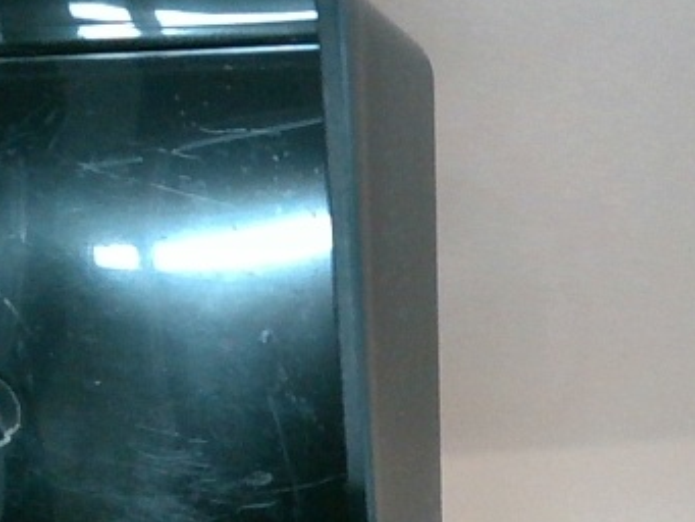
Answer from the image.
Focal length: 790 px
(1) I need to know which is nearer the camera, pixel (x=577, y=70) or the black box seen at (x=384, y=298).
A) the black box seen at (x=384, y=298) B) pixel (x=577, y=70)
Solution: A
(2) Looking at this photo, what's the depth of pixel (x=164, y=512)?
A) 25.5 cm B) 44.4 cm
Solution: A
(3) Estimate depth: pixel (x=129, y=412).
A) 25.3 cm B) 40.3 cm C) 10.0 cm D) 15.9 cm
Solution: A
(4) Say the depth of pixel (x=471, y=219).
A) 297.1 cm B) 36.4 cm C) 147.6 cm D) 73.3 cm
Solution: B
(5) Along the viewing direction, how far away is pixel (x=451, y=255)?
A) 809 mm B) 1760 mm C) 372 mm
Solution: C
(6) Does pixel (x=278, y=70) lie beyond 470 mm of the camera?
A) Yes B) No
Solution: B
